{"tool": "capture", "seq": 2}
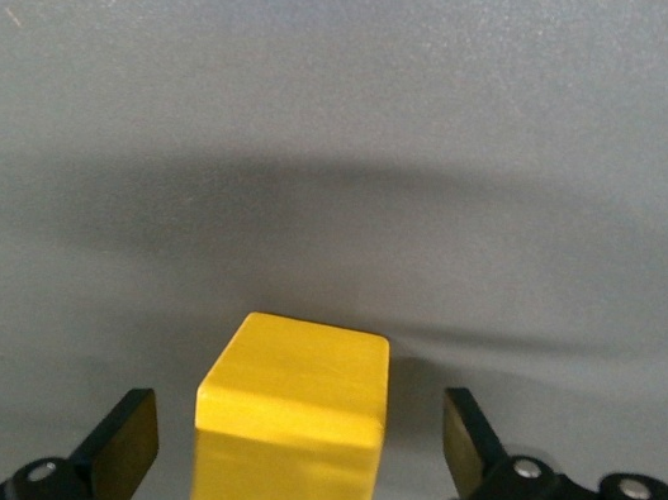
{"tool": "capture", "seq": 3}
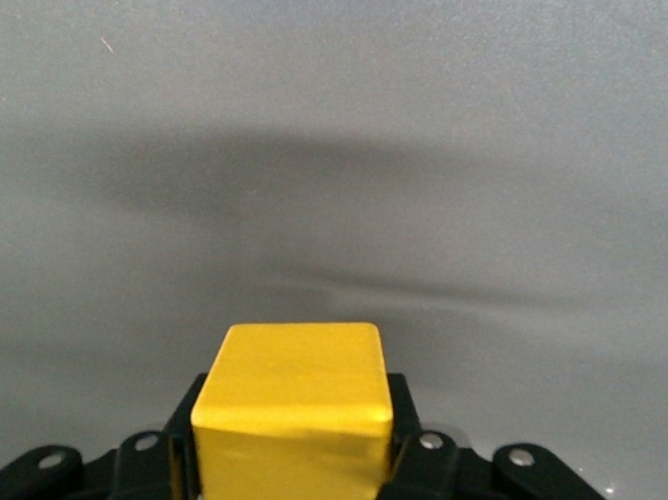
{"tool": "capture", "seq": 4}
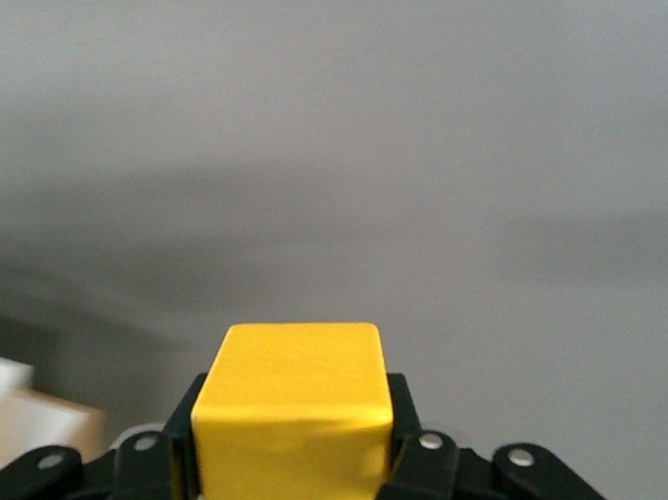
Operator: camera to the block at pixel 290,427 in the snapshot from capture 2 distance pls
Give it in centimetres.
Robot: It's about 12.1 cm away.
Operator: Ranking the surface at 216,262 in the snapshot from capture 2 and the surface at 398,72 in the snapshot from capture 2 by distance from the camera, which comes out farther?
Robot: the surface at 216,262 in the snapshot from capture 2
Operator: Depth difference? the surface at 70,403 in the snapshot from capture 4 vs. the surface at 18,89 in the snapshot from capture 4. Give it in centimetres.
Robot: 11.5 cm, approximately.
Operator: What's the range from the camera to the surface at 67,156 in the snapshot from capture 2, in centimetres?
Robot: Its depth is about 16.2 cm.
